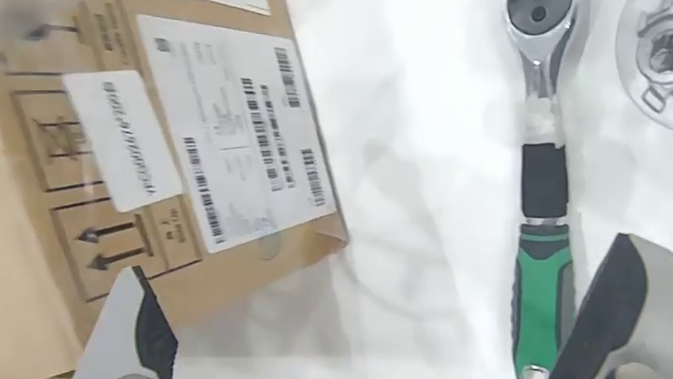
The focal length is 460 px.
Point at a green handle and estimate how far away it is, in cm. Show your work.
Pixel: (542, 301)
Edges: (543, 225), (543, 369)
Size in the image = 369 - 225 = 144 px
True size ≈ 6.9 cm
Distance from the camera = focal length × true size / size in the image = 460 × 6.9 / 144 = 22.0 cm
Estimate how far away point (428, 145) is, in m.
0.237
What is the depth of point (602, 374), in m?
0.080
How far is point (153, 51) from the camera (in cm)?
18.0
